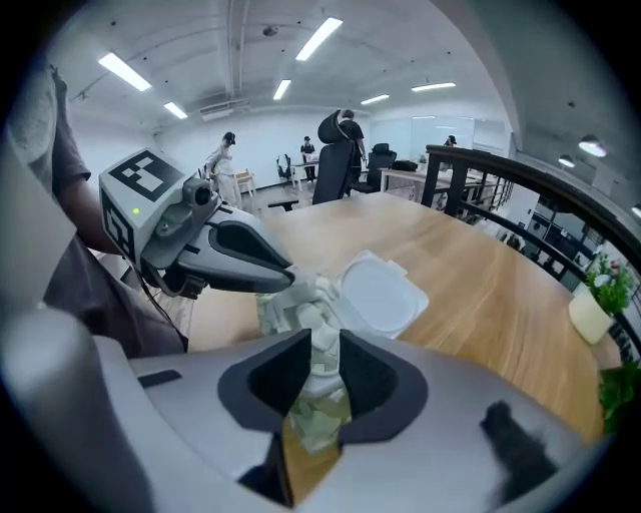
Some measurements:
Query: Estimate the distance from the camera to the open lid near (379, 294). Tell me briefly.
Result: Around 0.14 m.
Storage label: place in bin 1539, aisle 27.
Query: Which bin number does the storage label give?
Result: Bin 1539
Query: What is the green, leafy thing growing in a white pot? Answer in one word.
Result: Plant
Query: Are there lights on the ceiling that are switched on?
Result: Yes, several ceiling lights are on.
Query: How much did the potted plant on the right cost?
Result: The photo can't tell that.
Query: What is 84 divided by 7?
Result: 12
